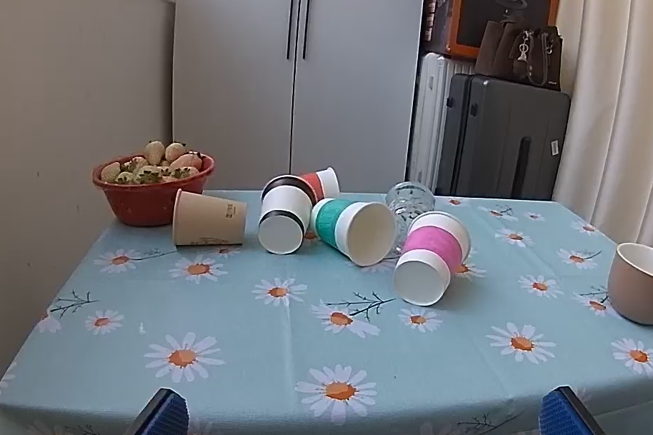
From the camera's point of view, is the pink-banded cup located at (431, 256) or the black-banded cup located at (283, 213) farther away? the black-banded cup
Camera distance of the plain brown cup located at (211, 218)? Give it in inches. 19.4 in
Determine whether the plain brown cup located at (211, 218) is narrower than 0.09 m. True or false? true
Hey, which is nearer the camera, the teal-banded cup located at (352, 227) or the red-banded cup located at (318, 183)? the teal-banded cup
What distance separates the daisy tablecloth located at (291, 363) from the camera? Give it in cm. 34.8 cm
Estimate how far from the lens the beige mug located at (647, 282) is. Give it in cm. 40.9 cm
